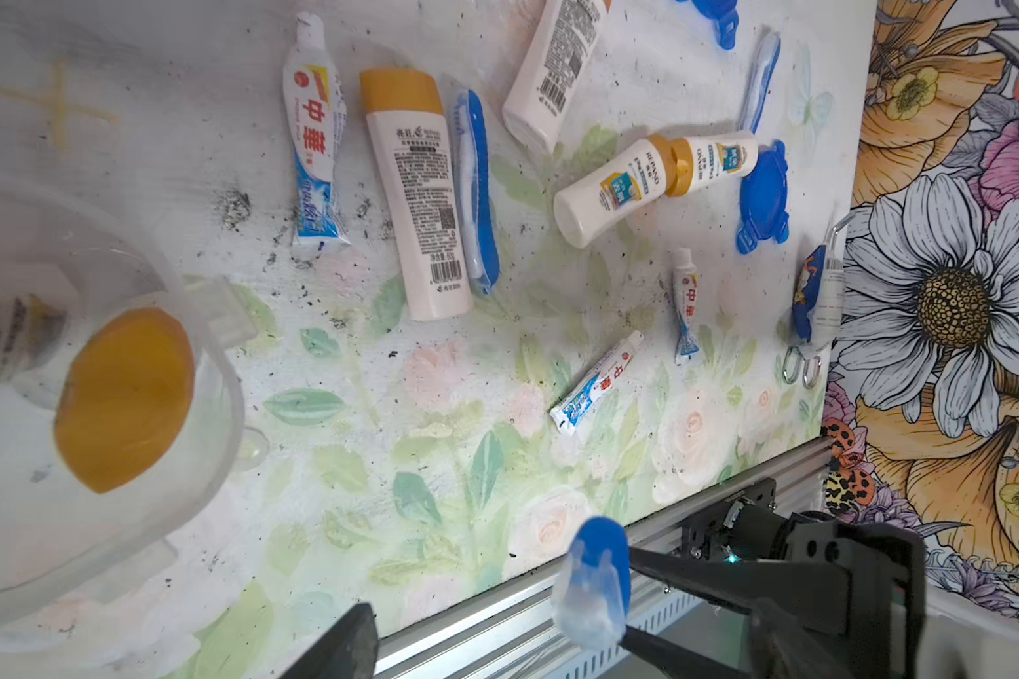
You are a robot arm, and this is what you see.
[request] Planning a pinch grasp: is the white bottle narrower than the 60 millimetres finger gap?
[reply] Yes.
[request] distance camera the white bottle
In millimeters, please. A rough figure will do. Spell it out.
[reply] Two hundred thirty millimetres.
